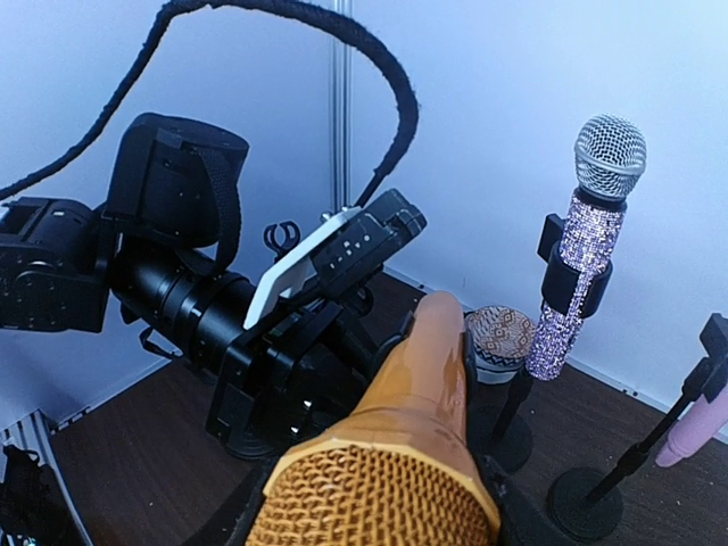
Query: Compute the depth of point (x=664, y=266) in camera coordinates.
A: 45.4 centimeters
B: 79.2 centimeters
Result: A
Query: camera to point (x=538, y=84) distance pls
A: 47.8 centimeters
B: 33.3 centimeters
Result: A
Query: What is the Euclidean distance between point (x=689, y=130) and point (x=677, y=327)?
A: 18.4 centimeters
B: 6.9 centimeters
C: 30.0 centimeters
D: 11.3 centimeters
Result: C
Query: please estimate depth for point (x=683, y=292)
A: 44.5 centimeters
B: 26.2 centimeters
Result: A
Query: Tell me the distance from the camera to point (x=655, y=309).
A: 71.9 centimeters
B: 48.7 centimeters
Result: B
